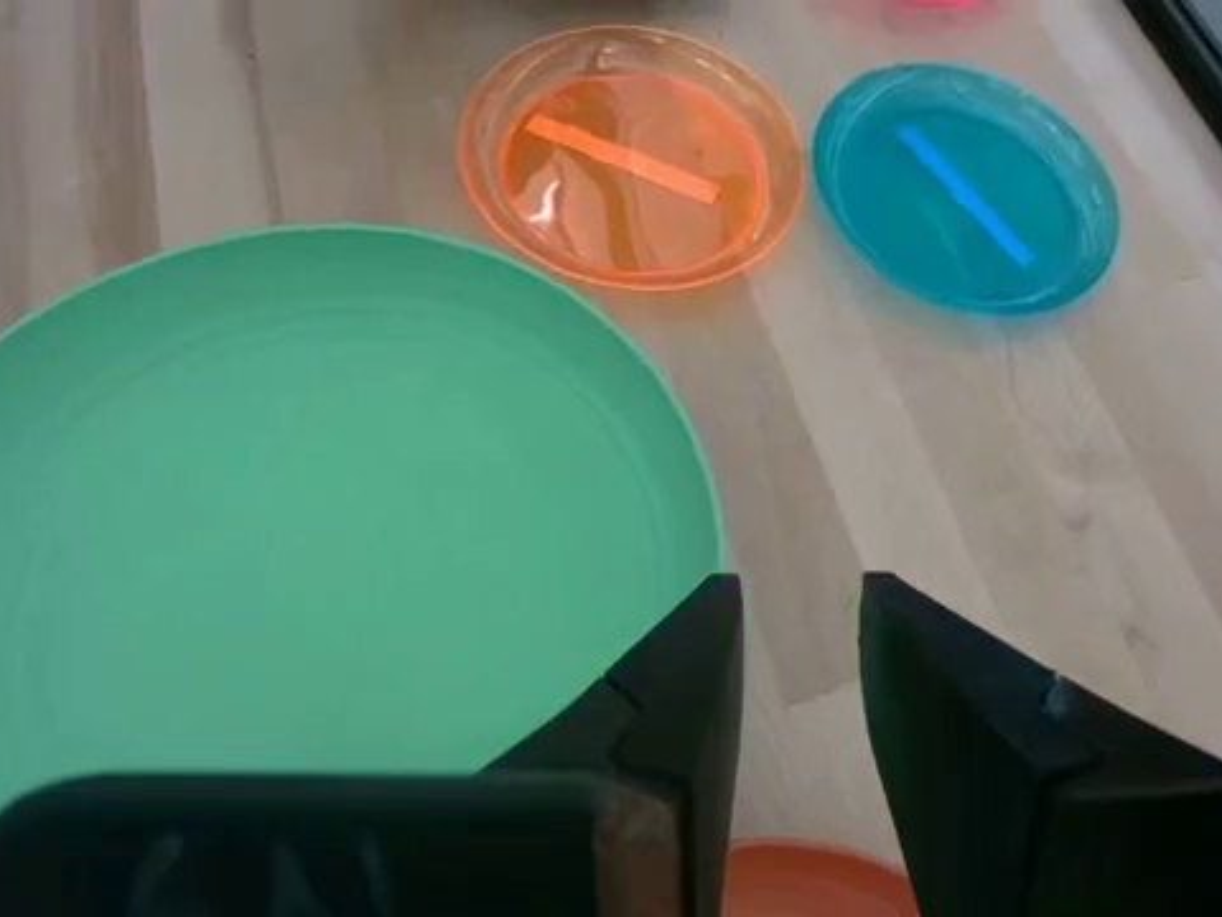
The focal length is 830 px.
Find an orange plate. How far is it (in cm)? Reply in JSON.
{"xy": [630, 161], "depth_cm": 38.6}
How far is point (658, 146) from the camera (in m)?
0.392
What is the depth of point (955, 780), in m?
0.073
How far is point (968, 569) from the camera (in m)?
0.328
